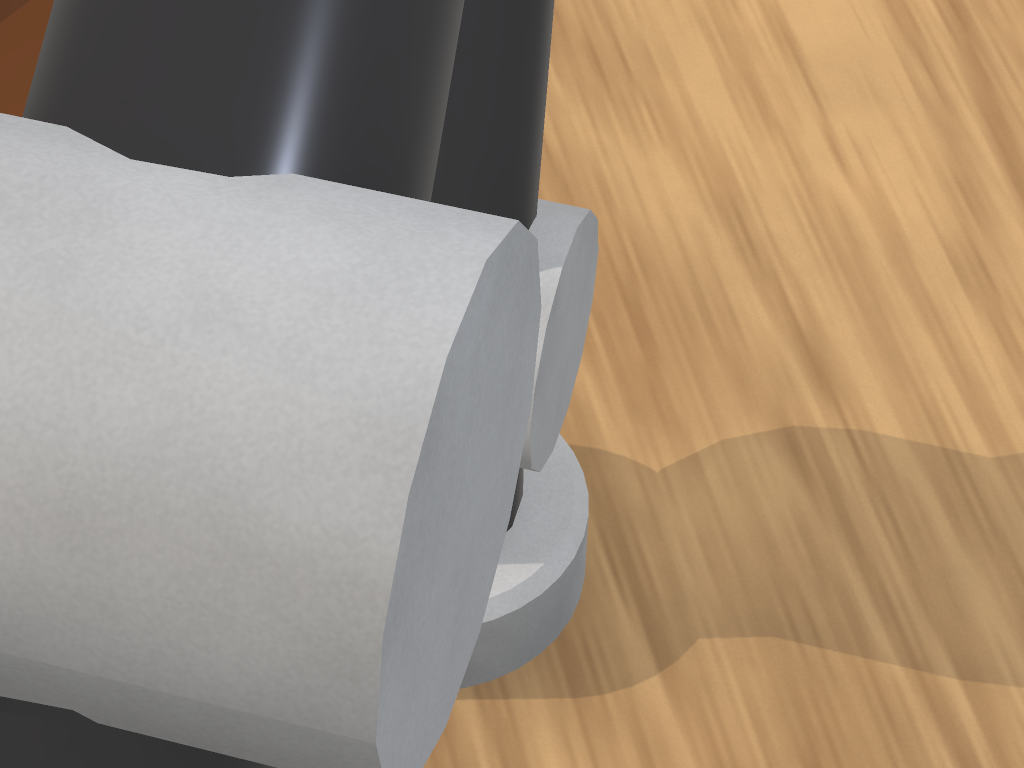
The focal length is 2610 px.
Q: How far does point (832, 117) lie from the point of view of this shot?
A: The camera is 33.8 in from point (832, 117).
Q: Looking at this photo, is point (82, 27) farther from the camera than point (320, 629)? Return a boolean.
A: True
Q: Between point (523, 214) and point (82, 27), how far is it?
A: It's about 12.3 in.
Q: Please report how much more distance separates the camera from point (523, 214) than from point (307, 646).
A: Approximately 13.7 in.
